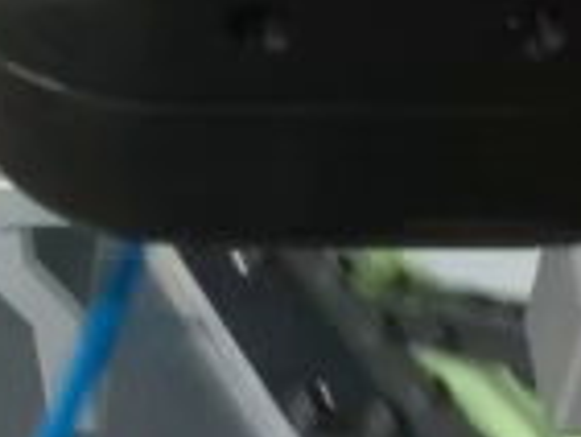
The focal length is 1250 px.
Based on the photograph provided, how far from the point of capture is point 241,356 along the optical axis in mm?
333

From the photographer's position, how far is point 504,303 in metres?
0.502

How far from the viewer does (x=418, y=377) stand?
0.393 metres

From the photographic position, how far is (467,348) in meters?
0.445

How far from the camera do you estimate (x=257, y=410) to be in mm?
322

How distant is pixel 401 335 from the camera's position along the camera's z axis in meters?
0.413

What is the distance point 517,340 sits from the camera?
48.3 centimetres
